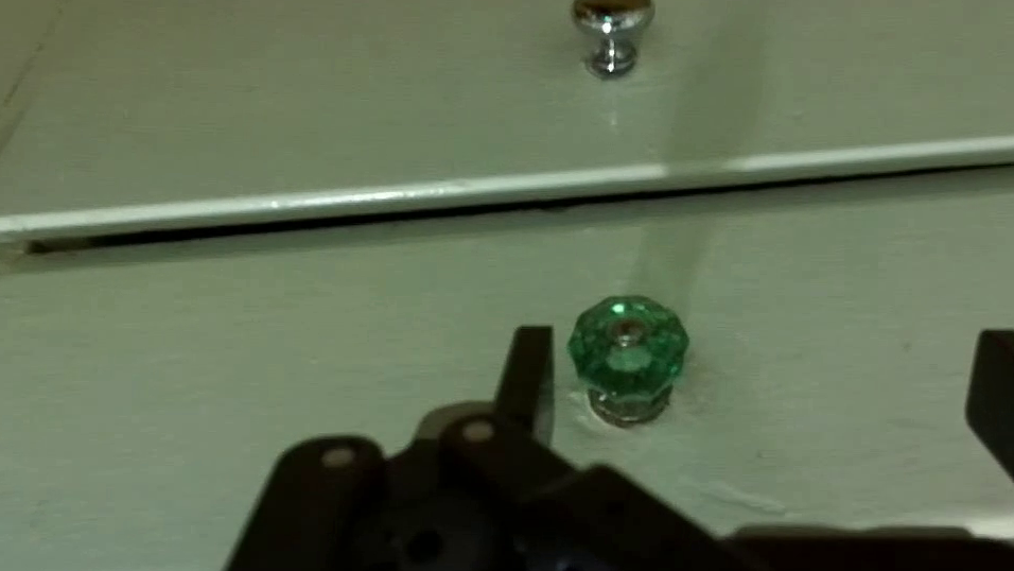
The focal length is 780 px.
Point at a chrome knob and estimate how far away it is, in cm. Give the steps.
Location: (612, 28)
Edges: (588, 36), (653, 14)
Size in pixels = √((653 - 588)² + (36 - 14)²) = 69 px
True size ≈ 2.5 cm
Depth = focal length · true size / size in pixels = 780 · 2.5 / 69 = 28.3 cm
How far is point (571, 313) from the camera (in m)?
0.230
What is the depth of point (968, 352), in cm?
21.5
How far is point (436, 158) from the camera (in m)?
0.269
